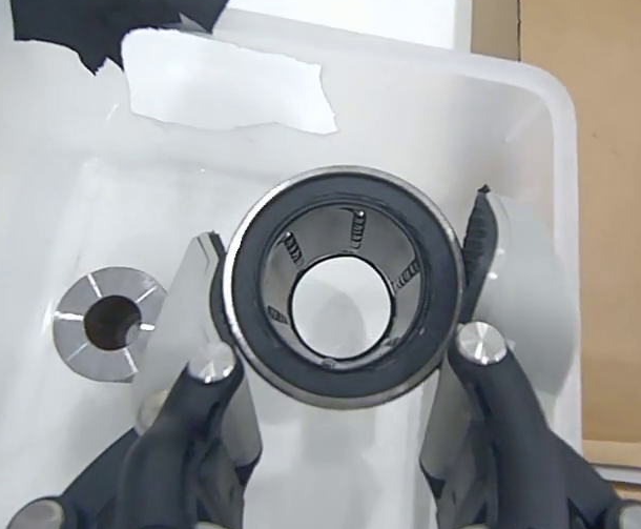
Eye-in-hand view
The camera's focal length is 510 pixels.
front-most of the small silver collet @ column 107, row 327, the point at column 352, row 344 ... The small silver collet @ column 107, row 327.
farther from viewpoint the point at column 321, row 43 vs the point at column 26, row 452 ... The point at column 26, row 452.
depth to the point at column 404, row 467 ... 217mm.
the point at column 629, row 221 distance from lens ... 251mm.
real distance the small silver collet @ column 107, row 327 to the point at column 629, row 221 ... 250mm.
